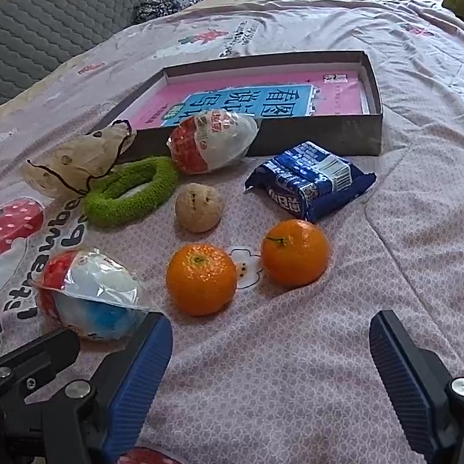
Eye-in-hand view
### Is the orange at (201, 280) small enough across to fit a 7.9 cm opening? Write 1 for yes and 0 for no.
1

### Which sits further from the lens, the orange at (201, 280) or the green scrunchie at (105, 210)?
green scrunchie

